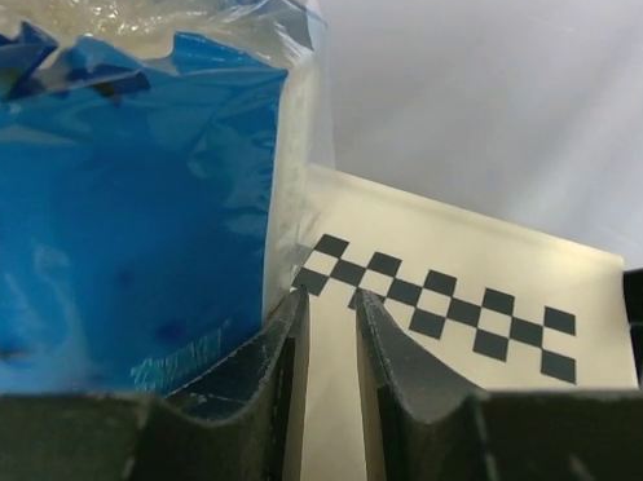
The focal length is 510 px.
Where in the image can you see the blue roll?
(97, 208)

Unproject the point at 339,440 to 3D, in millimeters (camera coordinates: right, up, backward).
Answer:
(6, -60, -152)

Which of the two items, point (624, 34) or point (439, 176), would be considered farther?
point (439, 176)

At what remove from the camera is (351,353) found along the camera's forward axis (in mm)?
177

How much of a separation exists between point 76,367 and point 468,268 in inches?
6.72

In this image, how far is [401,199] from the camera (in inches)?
9.95

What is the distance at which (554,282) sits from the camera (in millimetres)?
217

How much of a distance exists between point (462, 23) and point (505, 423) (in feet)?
0.97

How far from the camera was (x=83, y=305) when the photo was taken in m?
0.08

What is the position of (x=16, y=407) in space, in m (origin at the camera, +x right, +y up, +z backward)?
(-0.020, -0.011, -0.034)

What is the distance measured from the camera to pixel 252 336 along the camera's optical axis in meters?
0.11

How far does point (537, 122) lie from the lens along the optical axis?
298 millimetres

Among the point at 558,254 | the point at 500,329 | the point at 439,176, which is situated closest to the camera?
the point at 500,329

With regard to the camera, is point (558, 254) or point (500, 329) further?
point (558, 254)

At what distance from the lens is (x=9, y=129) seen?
65mm

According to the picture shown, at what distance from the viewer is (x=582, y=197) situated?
0.31 m

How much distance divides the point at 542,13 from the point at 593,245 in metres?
0.15
